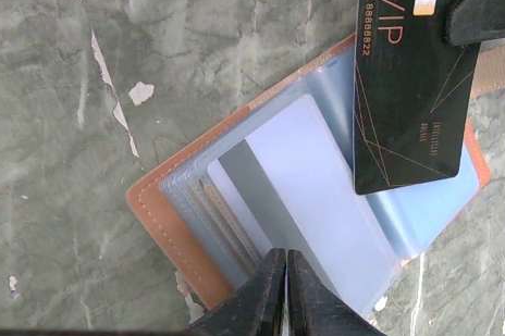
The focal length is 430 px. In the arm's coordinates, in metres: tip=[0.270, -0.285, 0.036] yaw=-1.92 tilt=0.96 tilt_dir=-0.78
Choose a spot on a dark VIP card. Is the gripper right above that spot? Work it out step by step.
Dark VIP card: at (414, 78)
Spot straight below the gripper: (259, 250)
Error right in the picture: about 0.052 m
Error up in the picture: about 0.069 m
Picture right, in the arm's axes = (cos(yaw), sin(yaw)) = (cos(-1.92), sin(-1.92)) = (-0.342, -0.940)
Picture up, in the arm's axes = (-sin(yaw), cos(yaw)) = (0.940, -0.342)
Move = error right * picture right + error up * picture up = 0.052 * (-0.342, -0.940) + 0.069 * (0.940, -0.342) = (0.047, -0.072) m
Target = tip + move = (0.270, -0.285) + (0.047, -0.072) = (0.317, -0.357) m
Length of the move = sqrt(0.047^2 + (-0.072)^2) = 0.086 m
Lined up (within 0.02 m)? 0.086 >= 0.02, so no
